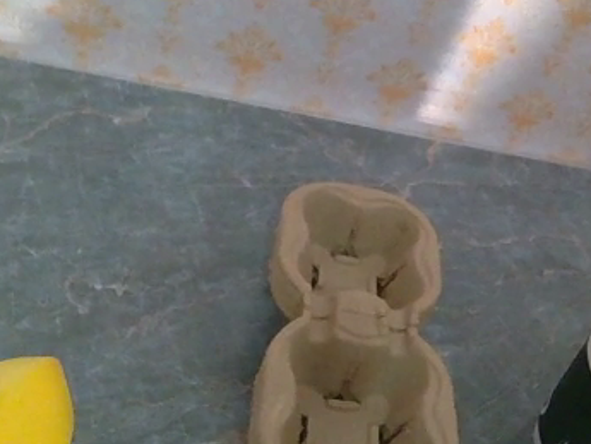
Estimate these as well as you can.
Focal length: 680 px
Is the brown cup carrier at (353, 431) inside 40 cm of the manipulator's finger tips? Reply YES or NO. YES.
